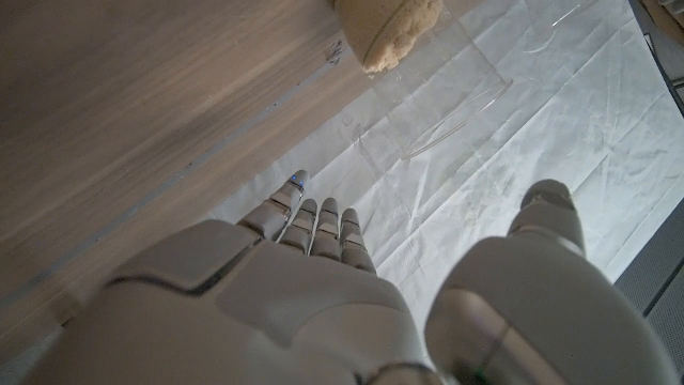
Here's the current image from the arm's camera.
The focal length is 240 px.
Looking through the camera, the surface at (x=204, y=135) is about 22 centimetres away.
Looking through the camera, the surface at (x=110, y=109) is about 12 centimetres away.
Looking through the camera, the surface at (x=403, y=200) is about 58 centimetres away.
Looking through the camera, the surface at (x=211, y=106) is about 18 centimetres away.
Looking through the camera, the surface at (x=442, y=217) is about 60 centimetres away.
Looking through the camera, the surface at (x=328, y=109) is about 46 centimetres away.
